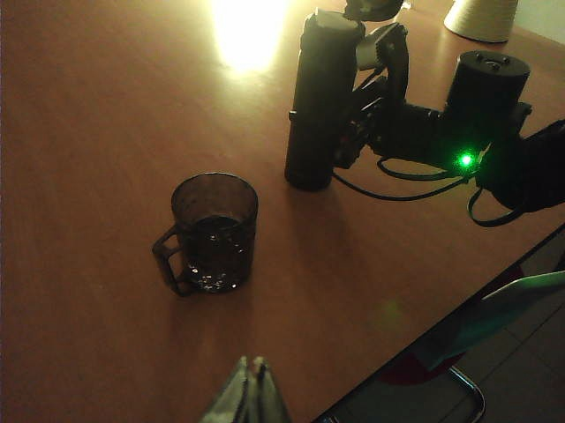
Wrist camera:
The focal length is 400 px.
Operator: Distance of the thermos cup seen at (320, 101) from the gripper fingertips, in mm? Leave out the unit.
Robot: 374
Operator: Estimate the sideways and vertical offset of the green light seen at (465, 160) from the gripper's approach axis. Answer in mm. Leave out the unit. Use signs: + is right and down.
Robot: (181, 69)
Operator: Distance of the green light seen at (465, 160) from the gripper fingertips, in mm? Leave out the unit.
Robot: 367
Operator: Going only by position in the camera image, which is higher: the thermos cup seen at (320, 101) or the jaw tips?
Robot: the thermos cup seen at (320, 101)
